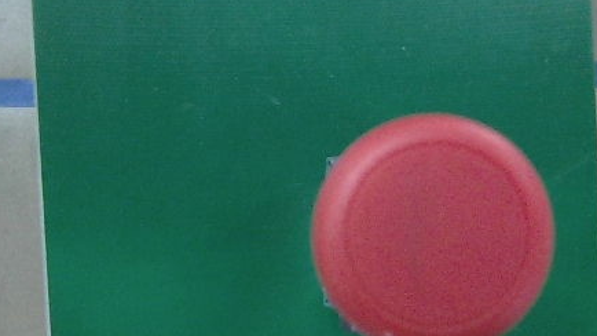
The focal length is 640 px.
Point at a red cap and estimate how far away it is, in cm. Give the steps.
Location: (432, 232)
Edge pixels: (312, 235), (553, 235)
Size in the image = 553 − 312 = 241 px
True size ≈ 5.7 cm
Depth = focal length × true size / size in the image = 640 × 5.7 / 241 = 15.1 cm
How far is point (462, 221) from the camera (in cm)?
14.5
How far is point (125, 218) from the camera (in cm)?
16.2
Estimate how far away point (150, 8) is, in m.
0.162
